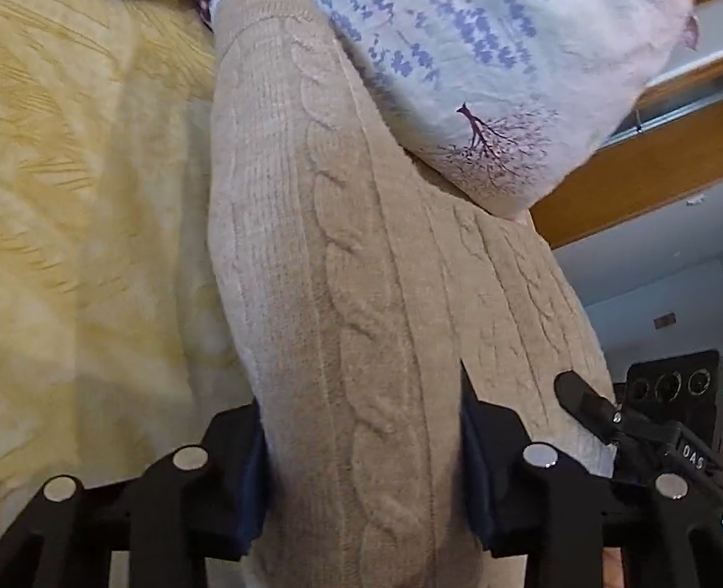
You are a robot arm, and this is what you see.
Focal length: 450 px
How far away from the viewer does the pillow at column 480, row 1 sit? The pillow at column 480, row 1 is at a depth of 20.1 cm.
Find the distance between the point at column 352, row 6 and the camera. Looking through the camera, the point at column 352, row 6 is about 18.2 cm away.
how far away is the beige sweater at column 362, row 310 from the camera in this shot Along the camera's viewing axis, the beige sweater at column 362, row 310 is 9.2 cm out.
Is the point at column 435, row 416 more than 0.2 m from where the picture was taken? No
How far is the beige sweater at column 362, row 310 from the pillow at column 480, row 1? The distance from the beige sweater at column 362, row 310 to the pillow at column 480, row 1 is 20.4 cm.
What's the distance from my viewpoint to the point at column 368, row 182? The distance from the camera to the point at column 368, row 182 is 10.4 cm.
